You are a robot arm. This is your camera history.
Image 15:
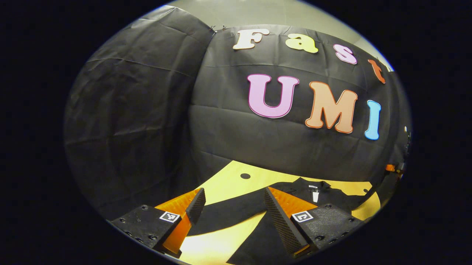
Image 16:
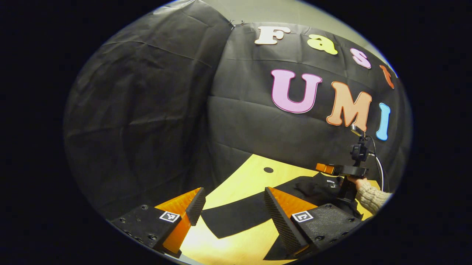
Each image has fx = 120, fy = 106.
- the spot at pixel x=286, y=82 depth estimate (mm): 601
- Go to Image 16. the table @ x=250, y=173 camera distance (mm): 494
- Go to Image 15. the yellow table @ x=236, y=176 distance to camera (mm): 530
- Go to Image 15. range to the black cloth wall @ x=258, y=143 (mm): 692
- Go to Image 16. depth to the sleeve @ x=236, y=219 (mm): 244
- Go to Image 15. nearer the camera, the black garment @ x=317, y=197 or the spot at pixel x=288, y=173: black garment @ x=317, y=197
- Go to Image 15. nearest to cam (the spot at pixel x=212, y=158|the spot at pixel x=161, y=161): spot at pixel x=161, y=161
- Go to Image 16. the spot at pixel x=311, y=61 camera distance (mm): 477
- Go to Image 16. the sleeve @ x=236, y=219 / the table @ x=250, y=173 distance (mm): 269
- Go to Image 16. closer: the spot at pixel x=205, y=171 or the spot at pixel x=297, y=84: spot at pixel x=297, y=84
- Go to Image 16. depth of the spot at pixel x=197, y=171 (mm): 819
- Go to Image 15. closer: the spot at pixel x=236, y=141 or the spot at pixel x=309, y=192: spot at pixel x=309, y=192
